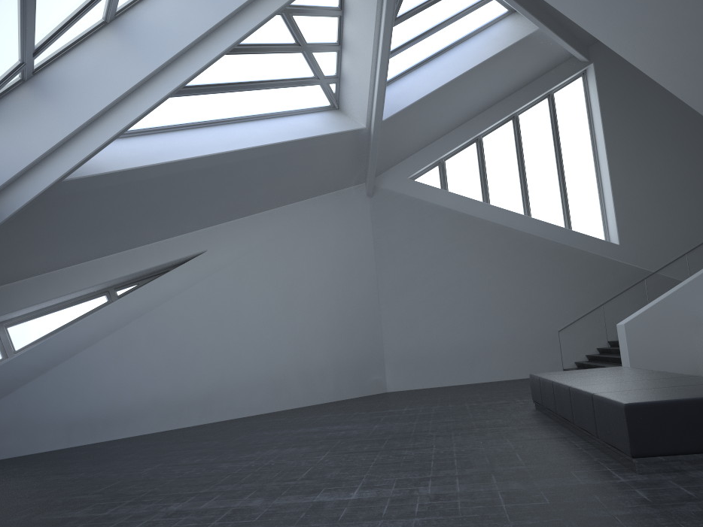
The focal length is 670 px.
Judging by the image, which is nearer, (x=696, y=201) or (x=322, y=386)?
(x=322, y=386)

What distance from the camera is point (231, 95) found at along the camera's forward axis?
14519 millimetres

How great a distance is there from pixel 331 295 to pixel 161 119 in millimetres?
6356

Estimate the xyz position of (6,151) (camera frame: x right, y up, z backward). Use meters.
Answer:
(-5.18, 1.69, -10.08)

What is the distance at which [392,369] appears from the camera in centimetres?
1868

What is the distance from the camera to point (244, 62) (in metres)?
14.2

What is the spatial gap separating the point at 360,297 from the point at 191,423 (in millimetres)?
6399

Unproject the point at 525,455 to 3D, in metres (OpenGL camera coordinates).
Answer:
(1.75, -1.93, -6.67)

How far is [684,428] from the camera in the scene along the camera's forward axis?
534 centimetres

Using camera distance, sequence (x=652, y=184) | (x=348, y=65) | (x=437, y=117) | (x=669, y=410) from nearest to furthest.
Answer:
(x=669, y=410) < (x=348, y=65) < (x=437, y=117) < (x=652, y=184)

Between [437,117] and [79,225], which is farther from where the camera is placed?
[437,117]

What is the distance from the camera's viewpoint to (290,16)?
14331mm

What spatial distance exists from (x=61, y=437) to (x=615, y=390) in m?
9.07

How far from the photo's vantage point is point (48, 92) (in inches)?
407

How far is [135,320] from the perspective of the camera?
12.8 m

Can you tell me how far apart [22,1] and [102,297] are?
6.44 metres

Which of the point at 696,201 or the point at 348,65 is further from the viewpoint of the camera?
the point at 696,201

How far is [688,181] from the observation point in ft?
68.6

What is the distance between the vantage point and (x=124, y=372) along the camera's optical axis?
12462 mm

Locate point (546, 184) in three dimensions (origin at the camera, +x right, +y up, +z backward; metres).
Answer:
(6.12, 2.48, -20.84)

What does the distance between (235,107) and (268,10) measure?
336 centimetres

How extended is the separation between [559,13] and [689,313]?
992 centimetres

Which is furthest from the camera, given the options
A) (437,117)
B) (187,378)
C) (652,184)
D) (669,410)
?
(652,184)
